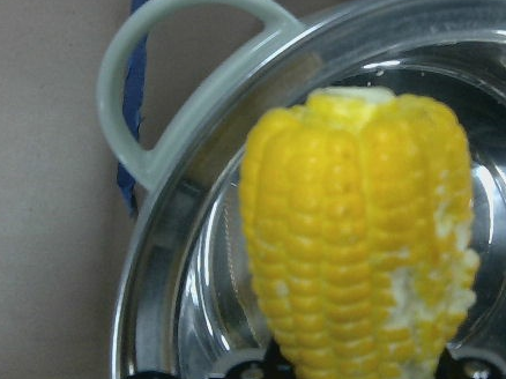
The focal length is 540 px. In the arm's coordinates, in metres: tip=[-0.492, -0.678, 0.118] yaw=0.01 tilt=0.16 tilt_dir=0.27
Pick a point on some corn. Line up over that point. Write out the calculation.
Corn: pixel (356, 176)
Spot straight below the gripper: (348, 327)
Offset right in the image ≈ -0.005 m
Offset up in the image ≈ 0.051 m
Image right, in the arm's axes = (cos(yaw), sin(yaw)) = (cos(0.01), sin(0.01)) = (1.000, 0.010)
Image up, in the arm's axes = (-sin(yaw), cos(yaw)) = (-0.010, 1.000)
Move = offset right × image right + offset up × image up = -0.005 × (1.000, 0.010) + 0.051 × (-0.010, 1.000) = (-0.006, 0.051) m
New position = tip + move = (-0.492, -0.678) + (-0.006, 0.051) = (-0.498, -0.627) m
Length of the move = √((-0.006)² + 0.051²) = 0.051 m
Lined up before moving (within 0.02 m)? 0.051 ≥ 0.02, so no
